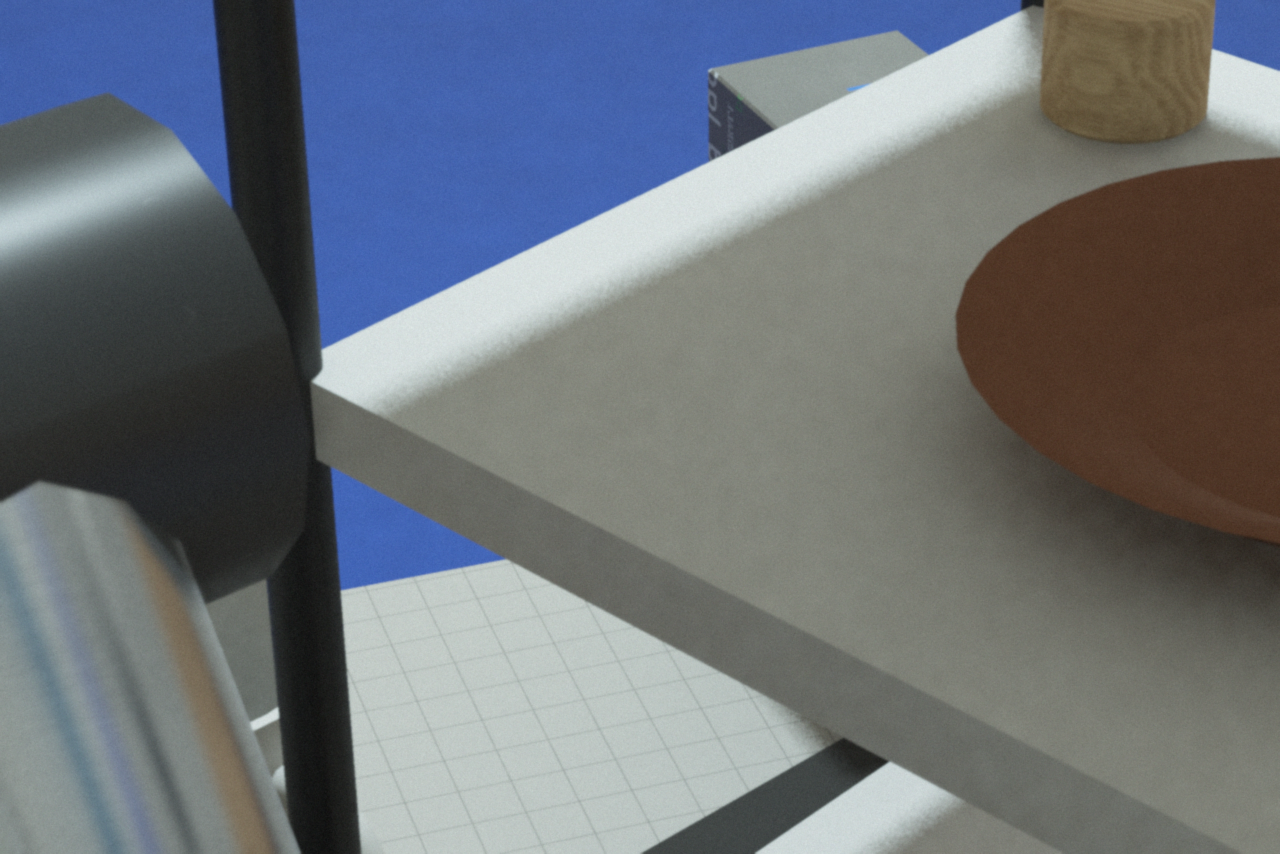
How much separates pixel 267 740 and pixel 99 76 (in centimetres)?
228.7

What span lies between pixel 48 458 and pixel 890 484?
22.0cm

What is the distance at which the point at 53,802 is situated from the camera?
39.2cm

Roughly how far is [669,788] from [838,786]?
0.045 m

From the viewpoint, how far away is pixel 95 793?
394 millimetres

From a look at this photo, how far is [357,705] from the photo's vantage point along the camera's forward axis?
0.909 meters

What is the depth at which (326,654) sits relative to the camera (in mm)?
663

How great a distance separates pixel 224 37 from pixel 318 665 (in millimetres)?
136

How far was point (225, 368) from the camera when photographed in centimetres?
42.2

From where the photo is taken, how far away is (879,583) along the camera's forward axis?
1.862 feet

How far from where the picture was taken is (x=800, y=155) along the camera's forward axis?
711mm

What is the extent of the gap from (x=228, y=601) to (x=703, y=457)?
0.753 feet

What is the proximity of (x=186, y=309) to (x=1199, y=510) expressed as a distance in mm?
203

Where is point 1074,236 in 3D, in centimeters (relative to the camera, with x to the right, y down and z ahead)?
(8.4, -3.7, 63.9)

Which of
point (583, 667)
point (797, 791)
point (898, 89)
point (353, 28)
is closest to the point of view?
point (898, 89)

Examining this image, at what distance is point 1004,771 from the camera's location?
53.3 cm

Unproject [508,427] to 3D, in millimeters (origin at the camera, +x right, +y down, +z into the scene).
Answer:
(-24, 0, 615)

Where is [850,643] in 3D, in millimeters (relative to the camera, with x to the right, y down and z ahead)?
(35, 36, 552)

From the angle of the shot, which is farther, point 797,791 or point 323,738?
point 797,791

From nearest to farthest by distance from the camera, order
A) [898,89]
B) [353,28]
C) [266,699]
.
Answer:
[898,89] < [266,699] < [353,28]

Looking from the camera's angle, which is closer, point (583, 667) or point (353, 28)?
point (583, 667)

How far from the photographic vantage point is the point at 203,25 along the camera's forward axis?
10.019 feet
